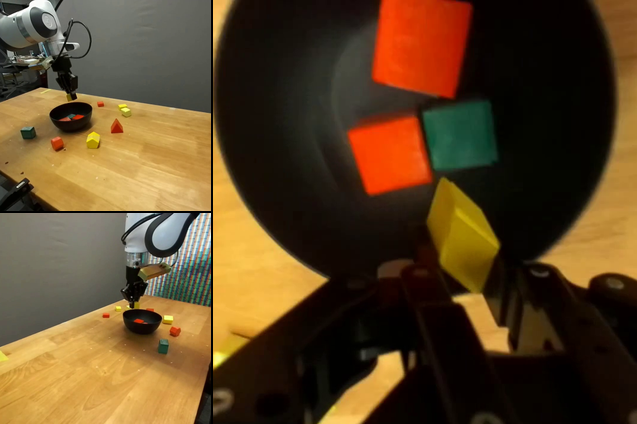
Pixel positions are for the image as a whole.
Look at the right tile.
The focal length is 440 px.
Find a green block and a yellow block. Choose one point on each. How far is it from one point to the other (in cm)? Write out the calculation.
Green block: pixel (460, 134), depth ~ 22.1 cm
Yellow block: pixel (466, 236), depth ~ 15.1 cm
Gap in the image plane ~ 5.0 cm
Depth gap = 22.1 - 15.1 = 7.0 cm
Distance = sqrt(gap in the image plane**2 + depth gap**2) = sqrt(5.0**2 + 7.0**2) = 8.6 cm
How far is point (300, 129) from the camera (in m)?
0.25
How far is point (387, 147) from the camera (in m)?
0.23
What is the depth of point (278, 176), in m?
0.23
